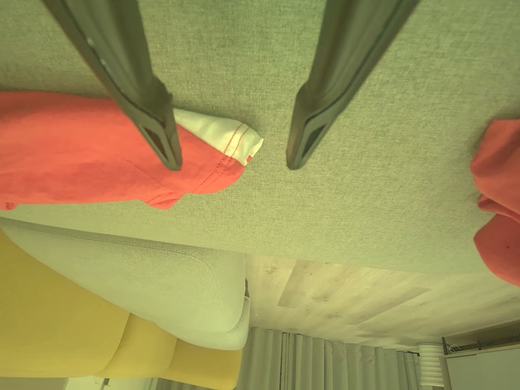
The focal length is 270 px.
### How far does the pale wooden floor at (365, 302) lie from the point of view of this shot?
72.8 in.

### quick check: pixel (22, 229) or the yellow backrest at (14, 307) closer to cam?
Pixel (22, 229).

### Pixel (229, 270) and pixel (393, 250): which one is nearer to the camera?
Pixel (393, 250).

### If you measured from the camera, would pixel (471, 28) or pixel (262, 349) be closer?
Pixel (471, 28).

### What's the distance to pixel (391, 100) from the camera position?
5.9 in.

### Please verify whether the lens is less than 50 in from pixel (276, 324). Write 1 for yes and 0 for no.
0

